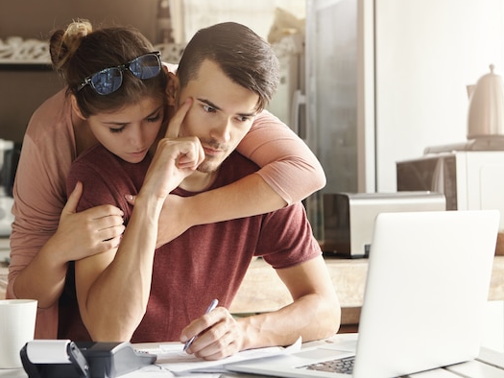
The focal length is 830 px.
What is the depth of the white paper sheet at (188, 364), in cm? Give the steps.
Edge pixels: (141, 351), (302, 343)
True size ≈ 25.7 cm
Size in pixels = sqrt((302 - 141)^2 + (351 - 343)^2) = 161 px
Distance from the camera = focal length * true size / size in pixels = 830 * 25.7 / 161 = 132.5 cm
